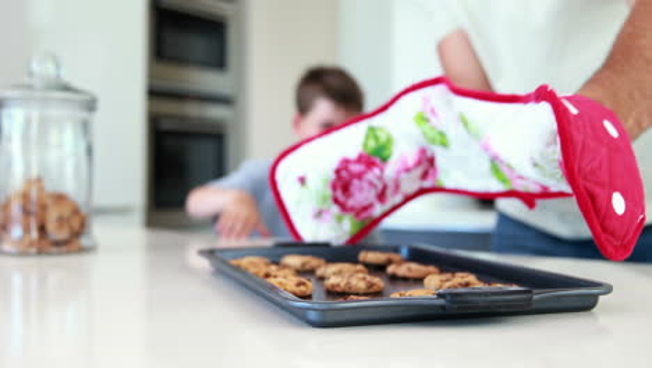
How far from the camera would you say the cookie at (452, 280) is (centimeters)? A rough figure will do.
110 centimeters
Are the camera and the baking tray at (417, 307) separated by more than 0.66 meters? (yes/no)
Yes
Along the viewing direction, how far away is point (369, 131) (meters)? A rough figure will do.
1.26 meters
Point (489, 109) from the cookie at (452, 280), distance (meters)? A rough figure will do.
0.19 meters
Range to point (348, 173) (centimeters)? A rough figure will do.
130 centimeters
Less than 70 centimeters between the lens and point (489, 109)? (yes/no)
No
